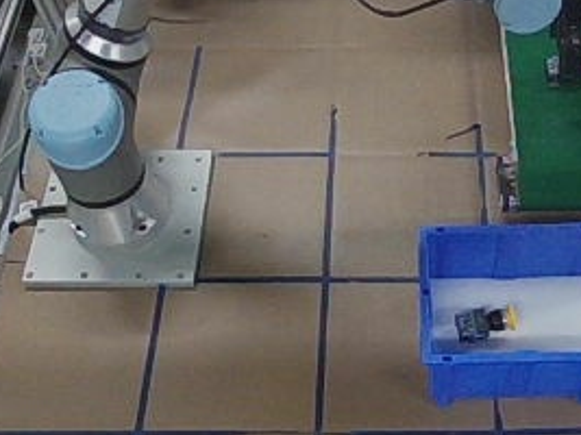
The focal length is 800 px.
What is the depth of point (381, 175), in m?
1.27
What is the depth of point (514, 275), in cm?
114.1
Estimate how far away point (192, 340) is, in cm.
113.3
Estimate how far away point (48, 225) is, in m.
1.21
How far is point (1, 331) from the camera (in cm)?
114.2
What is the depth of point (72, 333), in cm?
113.8
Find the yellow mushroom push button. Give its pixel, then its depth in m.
(473, 325), 1.081 m
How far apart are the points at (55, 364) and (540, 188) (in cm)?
73.1
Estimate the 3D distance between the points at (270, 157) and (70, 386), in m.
0.47
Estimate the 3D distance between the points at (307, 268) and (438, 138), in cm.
32.1
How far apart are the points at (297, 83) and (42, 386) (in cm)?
64.8
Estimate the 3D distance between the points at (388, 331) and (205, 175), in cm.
40.0
